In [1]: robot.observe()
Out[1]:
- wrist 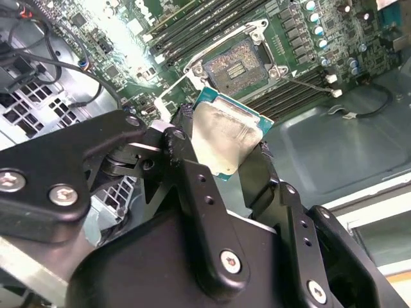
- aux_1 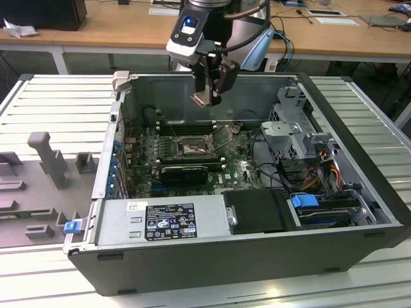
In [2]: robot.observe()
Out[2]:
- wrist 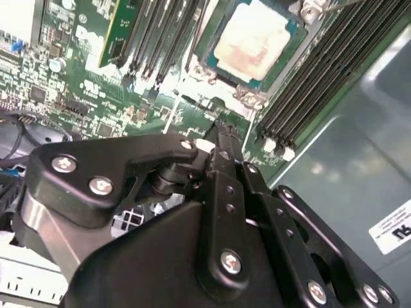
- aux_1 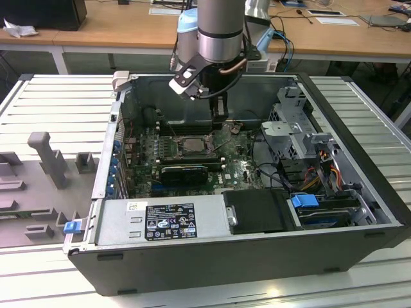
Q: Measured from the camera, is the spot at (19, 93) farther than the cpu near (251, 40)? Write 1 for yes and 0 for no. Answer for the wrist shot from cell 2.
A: 1
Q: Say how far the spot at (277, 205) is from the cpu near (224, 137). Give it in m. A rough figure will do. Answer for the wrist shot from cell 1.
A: Close to 0.05 metres.
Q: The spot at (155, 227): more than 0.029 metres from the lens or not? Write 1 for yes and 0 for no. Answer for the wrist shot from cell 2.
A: 1
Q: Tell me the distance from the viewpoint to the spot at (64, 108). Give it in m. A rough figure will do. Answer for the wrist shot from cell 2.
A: The depth is 0.21 metres.
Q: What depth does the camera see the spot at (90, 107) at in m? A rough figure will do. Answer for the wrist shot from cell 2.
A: Around 0.21 metres.
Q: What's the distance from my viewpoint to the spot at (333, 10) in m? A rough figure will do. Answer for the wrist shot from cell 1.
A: Roughly 0.25 metres from the viewpoint.
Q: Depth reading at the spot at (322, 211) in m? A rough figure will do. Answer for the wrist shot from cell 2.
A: About 0.18 metres.
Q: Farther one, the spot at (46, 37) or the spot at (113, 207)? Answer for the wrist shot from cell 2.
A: That's the spot at (46, 37).
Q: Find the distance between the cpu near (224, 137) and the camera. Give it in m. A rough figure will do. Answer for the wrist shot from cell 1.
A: 0.15 metres or so.
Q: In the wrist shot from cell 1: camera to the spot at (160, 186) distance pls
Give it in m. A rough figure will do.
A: Roughly 0.10 metres.
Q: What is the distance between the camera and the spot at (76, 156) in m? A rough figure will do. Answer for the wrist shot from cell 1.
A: 0.07 metres from the camera.
